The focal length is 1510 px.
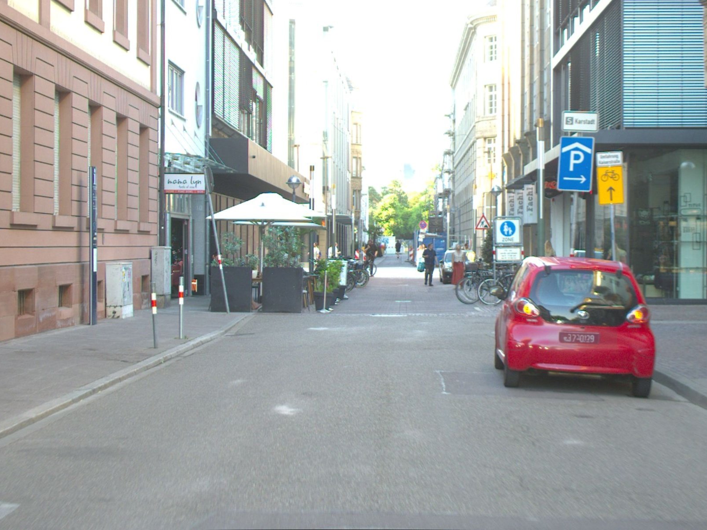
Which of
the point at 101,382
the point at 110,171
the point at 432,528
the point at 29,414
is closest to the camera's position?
the point at 432,528

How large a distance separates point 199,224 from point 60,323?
1713 cm

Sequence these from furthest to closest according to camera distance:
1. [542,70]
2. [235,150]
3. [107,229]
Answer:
[542,70]
[235,150]
[107,229]

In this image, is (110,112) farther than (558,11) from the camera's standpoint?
No

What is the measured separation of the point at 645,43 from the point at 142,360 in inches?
787

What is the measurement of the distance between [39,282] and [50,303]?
74 cm

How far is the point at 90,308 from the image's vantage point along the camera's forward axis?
26773 millimetres

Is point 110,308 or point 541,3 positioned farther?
point 541,3

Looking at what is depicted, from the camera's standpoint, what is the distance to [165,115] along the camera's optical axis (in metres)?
35.0

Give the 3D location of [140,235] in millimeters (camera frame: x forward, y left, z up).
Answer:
(31874, 4496, 629)

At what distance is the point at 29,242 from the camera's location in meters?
22.7

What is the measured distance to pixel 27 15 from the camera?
22240 millimetres

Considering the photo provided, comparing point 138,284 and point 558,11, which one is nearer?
point 138,284

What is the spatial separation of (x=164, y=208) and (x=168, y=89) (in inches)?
109

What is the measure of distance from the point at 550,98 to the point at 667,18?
90.0 feet

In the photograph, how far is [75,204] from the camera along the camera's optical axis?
1041 inches

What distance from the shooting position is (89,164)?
26823 mm

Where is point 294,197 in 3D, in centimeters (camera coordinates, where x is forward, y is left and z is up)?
(3920, 152, 174)

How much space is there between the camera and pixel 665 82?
36331 mm

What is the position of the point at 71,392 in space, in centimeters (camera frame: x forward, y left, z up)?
(1595, 298, -134)

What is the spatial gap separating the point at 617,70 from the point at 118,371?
24.4 meters

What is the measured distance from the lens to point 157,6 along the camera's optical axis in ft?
113

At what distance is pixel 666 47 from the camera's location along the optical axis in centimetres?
3637
